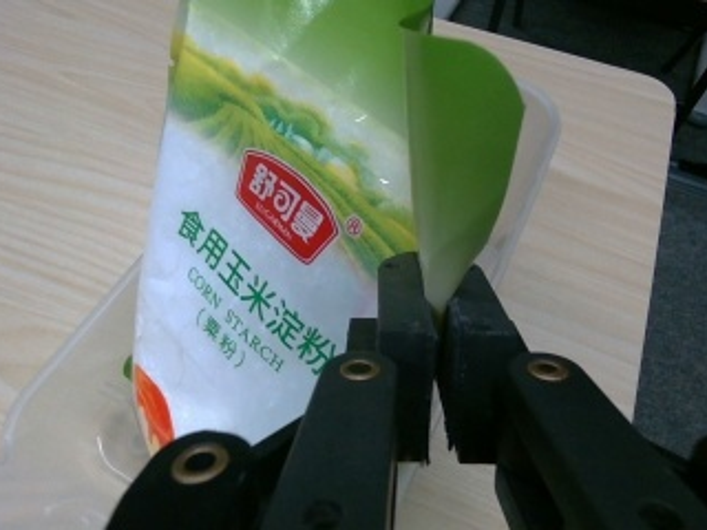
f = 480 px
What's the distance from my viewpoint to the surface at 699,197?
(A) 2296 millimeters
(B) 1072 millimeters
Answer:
(B) 1072 millimeters
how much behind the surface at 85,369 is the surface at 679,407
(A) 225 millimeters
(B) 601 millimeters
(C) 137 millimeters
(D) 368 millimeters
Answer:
(B) 601 millimeters
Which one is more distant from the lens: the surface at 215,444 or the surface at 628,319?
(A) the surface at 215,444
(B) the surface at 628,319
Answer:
(B) the surface at 628,319
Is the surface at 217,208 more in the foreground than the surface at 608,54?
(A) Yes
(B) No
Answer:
(A) Yes
